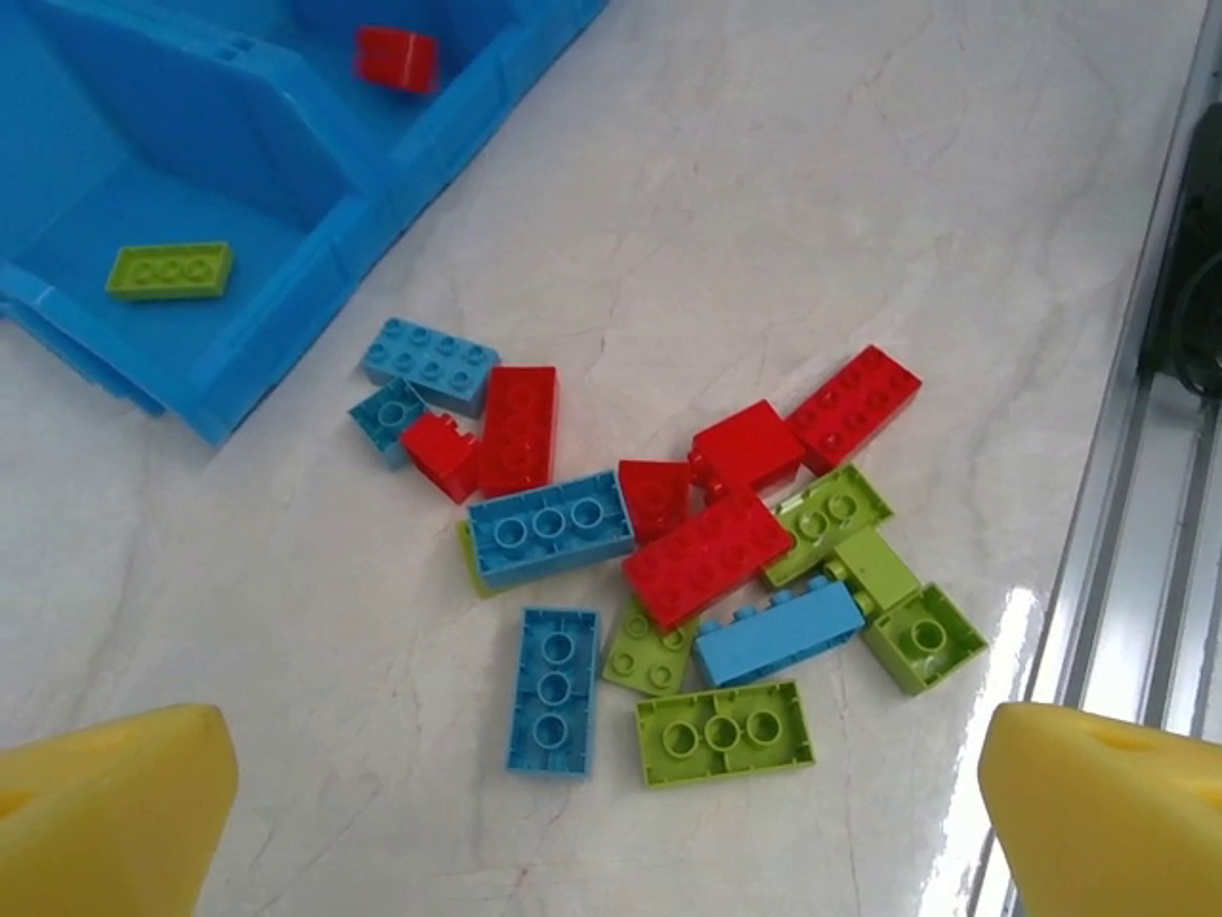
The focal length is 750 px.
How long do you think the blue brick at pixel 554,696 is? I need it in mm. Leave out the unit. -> 63
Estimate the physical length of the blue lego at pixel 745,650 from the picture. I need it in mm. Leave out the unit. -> 64
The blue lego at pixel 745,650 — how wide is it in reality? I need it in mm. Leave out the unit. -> 22
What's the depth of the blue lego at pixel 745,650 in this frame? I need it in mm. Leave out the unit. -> 285
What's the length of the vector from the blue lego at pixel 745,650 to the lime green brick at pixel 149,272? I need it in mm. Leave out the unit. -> 375
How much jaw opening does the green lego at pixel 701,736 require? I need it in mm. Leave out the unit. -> 32
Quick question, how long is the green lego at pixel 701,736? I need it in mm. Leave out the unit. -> 64
